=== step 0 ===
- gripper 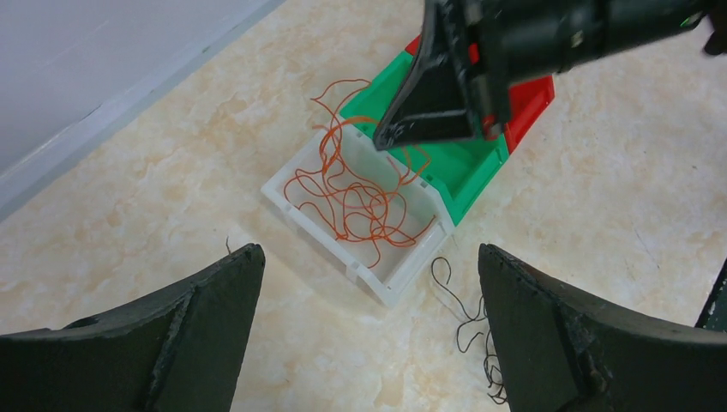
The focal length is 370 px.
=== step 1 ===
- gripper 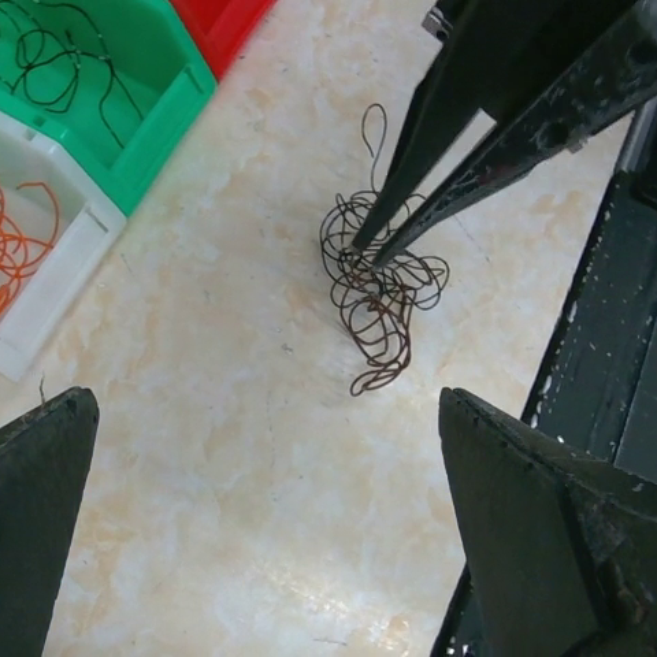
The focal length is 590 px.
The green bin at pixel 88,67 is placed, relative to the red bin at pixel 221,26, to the left in this shot.
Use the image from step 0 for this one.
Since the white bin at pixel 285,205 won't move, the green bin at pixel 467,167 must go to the left in the image to meet it.
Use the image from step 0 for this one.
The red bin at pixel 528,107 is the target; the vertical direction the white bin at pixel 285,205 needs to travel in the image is up.
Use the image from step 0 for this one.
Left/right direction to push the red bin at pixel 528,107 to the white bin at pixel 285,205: left.
